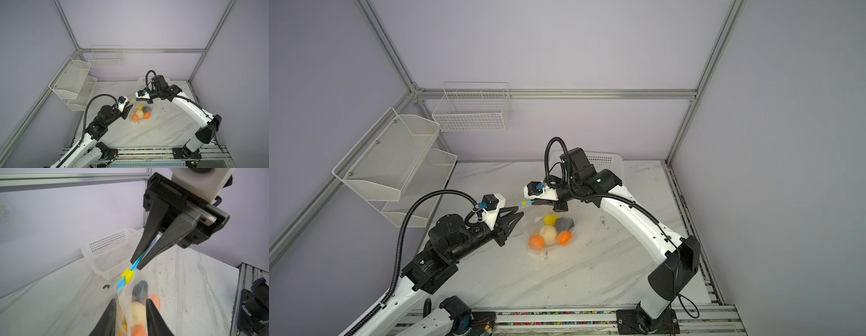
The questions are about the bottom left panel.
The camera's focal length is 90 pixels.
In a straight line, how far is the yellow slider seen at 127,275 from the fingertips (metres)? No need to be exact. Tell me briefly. Looks like 0.03 metres.
